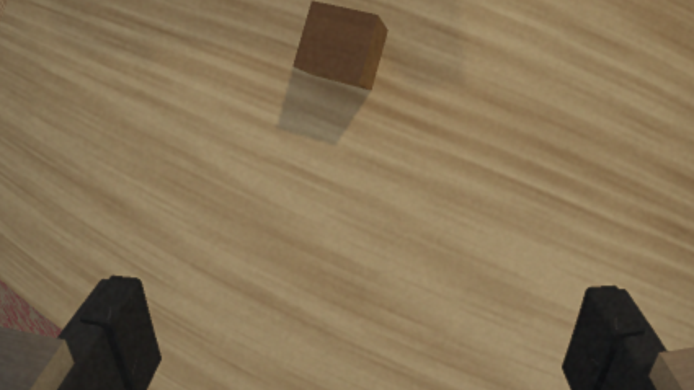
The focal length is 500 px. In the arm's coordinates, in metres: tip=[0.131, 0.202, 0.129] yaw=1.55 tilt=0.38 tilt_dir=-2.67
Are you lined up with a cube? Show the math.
Cube: pixel (342, 44)
Spot straight below the gripper: (414, 232)
Offset right in the picture ≈ -0.028 m
Offset up in the picture ≈ 0.075 m
Picture right, in the arm's axes = (cos(yaw), sin(yaw)) = (cos(1.55), sin(1.55)) = (0.021, 1.000)
Picture up, in the arm's axes = (-sin(yaw), cos(yaw)) = (-1.000, 0.021)
Move = offset right × picture right + offset up × picture up = -0.028 × (0.021, 1.000) + 0.075 × (-1.000, 0.021) = (-0.076, -0.026) m
New position = tip + move = (0.131, 0.202) + (-0.076, -0.026) = (0.055, 0.176) m
Distance to move = √((-0.076)² + (-0.026)²) = 0.080 m
Lined up (within 0.02 m)? 0.080 ≥ 0.02, so no
